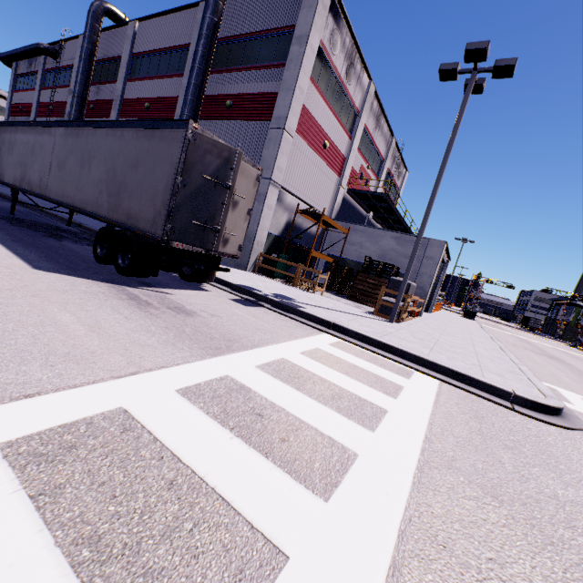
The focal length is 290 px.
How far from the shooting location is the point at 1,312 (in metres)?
3.78

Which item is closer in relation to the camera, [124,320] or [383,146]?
[124,320]

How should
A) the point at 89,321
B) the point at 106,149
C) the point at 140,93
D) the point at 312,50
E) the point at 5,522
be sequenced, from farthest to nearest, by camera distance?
the point at 140,93, the point at 312,50, the point at 106,149, the point at 89,321, the point at 5,522

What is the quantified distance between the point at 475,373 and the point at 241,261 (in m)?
11.8

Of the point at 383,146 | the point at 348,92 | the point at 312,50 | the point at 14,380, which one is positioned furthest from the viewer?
the point at 383,146

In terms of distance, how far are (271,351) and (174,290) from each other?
3914 mm

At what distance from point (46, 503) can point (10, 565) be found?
331 mm

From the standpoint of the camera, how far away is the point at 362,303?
57.3 feet

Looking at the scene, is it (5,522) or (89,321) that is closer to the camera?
(5,522)

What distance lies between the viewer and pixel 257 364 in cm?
448

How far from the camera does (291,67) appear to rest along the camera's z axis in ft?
47.6

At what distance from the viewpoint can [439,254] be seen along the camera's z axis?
18094 millimetres

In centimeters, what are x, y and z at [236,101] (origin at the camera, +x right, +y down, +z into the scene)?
(-313, -1078, 1655)

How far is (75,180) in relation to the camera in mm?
9469

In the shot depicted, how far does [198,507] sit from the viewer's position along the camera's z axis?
1911 millimetres

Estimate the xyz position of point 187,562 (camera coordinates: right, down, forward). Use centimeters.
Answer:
(-57, 147, 158)

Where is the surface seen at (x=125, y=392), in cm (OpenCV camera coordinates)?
(-165, 100, 289)

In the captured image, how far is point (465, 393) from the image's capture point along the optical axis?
6.10 m

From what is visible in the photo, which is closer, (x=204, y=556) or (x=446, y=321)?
(x=204, y=556)

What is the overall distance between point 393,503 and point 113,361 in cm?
323

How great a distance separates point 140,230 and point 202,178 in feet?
6.78

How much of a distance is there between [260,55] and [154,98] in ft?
29.6

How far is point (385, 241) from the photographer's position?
19953 mm
